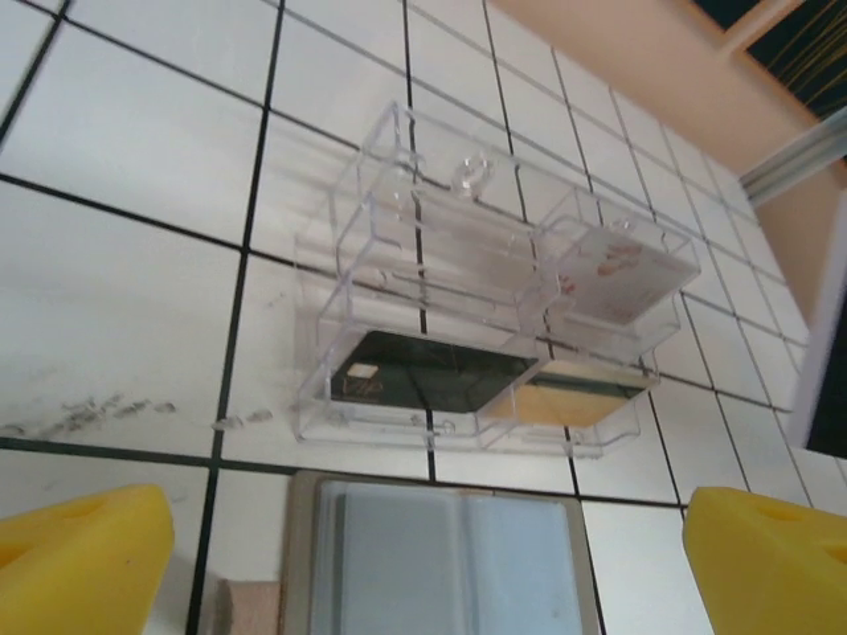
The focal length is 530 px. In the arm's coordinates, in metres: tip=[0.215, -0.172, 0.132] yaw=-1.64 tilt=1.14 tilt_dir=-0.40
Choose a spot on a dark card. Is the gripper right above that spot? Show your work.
Dark card: at (430, 372)
Where the gripper would land: (221, 579)
Error right in the picture ≈ 0.063 m
Error up in the picture ≈ 0.085 m
Picture right, in the arm's axes = (cos(yaw), sin(yaw)) = (cos(-1.64), sin(-1.64)) = (-0.069, -0.998)
Picture up, in the arm's axes = (-sin(yaw), cos(yaw)) = (0.998, -0.069)
Move = error right × picture right + error up × picture up = 0.063 × (-0.069, -0.998) + 0.085 × (0.998, -0.069) = (0.080, -0.069) m
Target = tip + move = (0.215, -0.172) + (0.080, -0.069) = (0.295, -0.241) m
Length of the move = √(0.080² + (-0.069)²) = 0.106 m
Lined up (within 0.02 m)? 0.106 ≥ 0.02, so no
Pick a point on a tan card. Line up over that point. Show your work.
Tan card: at (576, 398)
Where the gripper would land: (221, 579)
Error right in the picture ≈ 0.161 m
Error up in the picture ≈ 0.097 m
Picture right, in the arm's axes = (cos(yaw), sin(yaw)) = (cos(-1.64), sin(-1.64)) = (-0.069, -0.998)
Picture up, in the arm's axes = (-sin(yaw), cos(yaw)) = (0.998, -0.069)
Move = error right × picture right + error up × picture up = 0.161 × (-0.069, -0.998) + 0.097 × (0.998, -0.069) = (0.086, -0.167) m
Target = tip + move = (0.215, -0.172) + (0.086, -0.167) = (0.301, -0.339) m
Length of the move = √(0.086² + (-0.167)²) = 0.188 m
Lined up already (within 0.02 m)? 0.188 ≥ 0.02, so no
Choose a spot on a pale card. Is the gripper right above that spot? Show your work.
Pale card: at (620, 261)
Where the gripper would land: (221, 579)
Error right in the picture ≈ 0.141 m
Error up in the picture ≈ 0.146 m
Picture right, in the arm's axes = (cos(yaw), sin(yaw)) = (cos(-1.64), sin(-1.64)) = (-0.069, -0.998)
Picture up, in the arm's axes = (-sin(yaw), cos(yaw)) = (0.998, -0.069)
Move = error right × picture right + error up × picture up = 0.141 × (-0.069, -0.998) + 0.146 × (0.998, -0.069) = (0.136, -0.151) m
Target = tip + move = (0.215, -0.172) + (0.136, -0.151) = (0.351, -0.323) m
Length of the move = √(0.136² + (-0.151)²) = 0.203 m
Lined up (within 0.02 m)? 0.203 ≥ 0.02, so no
